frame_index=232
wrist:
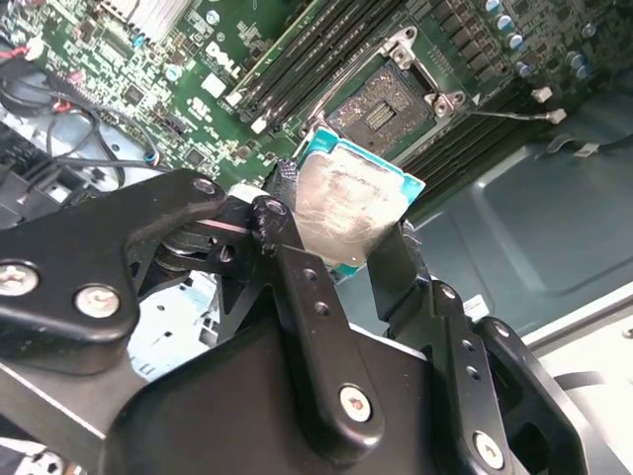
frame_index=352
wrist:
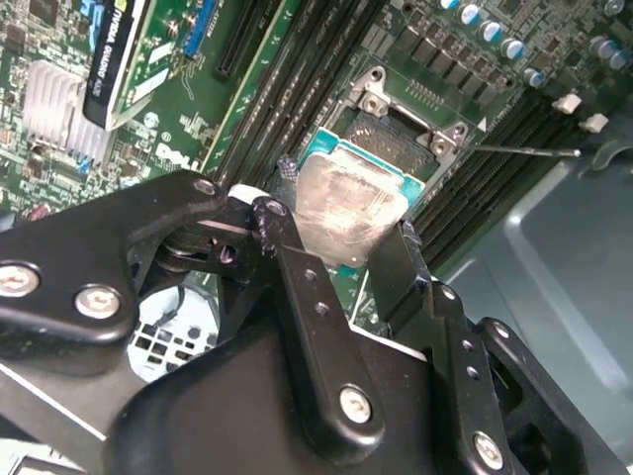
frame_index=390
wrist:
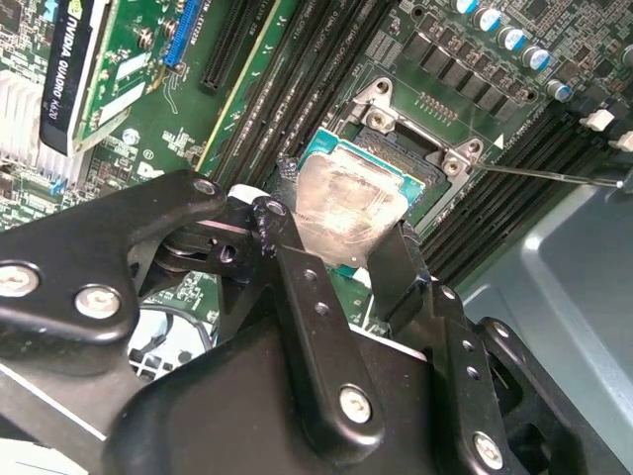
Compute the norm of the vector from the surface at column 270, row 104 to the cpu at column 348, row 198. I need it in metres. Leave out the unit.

0.070

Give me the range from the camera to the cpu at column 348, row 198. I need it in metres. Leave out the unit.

0.140

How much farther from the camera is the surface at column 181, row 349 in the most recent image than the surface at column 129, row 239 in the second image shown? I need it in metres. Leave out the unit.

0.228

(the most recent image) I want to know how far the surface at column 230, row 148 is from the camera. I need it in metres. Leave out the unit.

0.192

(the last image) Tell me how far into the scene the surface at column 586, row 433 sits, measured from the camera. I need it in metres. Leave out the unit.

0.089

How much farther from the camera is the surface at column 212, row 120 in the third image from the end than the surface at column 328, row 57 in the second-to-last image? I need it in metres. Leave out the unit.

0.087

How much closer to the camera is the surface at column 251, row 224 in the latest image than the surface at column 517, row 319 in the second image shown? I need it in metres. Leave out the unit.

0.099

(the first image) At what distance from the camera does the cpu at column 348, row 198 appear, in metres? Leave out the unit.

0.142

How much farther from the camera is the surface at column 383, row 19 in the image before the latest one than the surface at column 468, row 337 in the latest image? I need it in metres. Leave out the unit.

0.087

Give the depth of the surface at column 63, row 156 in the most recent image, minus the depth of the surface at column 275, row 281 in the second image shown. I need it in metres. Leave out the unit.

0.104

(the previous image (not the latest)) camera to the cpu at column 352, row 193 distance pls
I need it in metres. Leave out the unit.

0.140

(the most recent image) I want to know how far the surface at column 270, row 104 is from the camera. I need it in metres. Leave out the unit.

0.181

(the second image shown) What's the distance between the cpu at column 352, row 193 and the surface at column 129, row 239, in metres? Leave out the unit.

0.083

